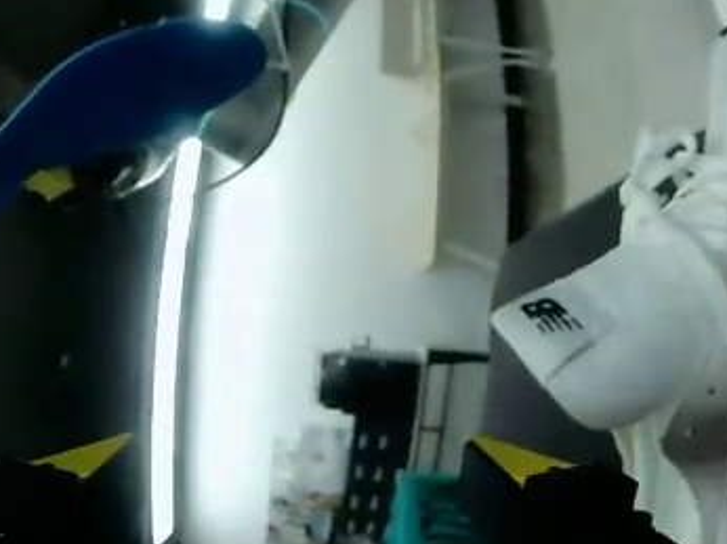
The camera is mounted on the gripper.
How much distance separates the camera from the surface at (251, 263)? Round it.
322 centimetres
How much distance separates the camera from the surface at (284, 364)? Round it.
313 centimetres
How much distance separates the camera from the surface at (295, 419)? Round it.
309 centimetres
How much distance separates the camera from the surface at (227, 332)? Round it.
320 centimetres
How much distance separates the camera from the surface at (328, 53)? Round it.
330 centimetres
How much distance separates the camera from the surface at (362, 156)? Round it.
320 centimetres
